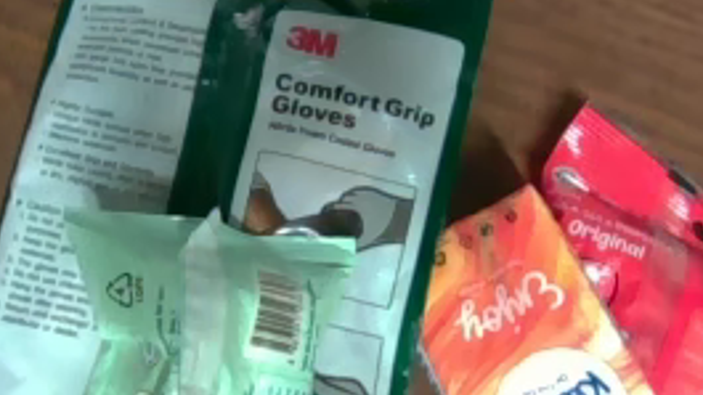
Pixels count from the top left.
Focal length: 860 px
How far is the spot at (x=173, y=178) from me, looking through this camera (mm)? The depth of the spot at (x=173, y=178) is 263 millimetres.
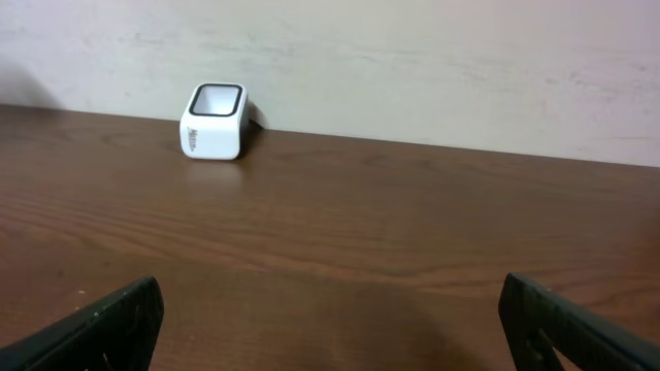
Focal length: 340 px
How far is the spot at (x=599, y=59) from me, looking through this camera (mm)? The depth of the spot at (x=599, y=59) is 488 millimetres.
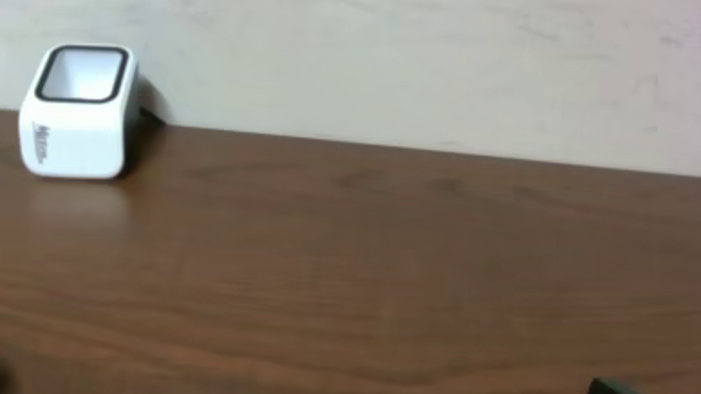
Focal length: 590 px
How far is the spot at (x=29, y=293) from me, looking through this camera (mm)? The depth of the spot at (x=29, y=293) is 349 millimetres.
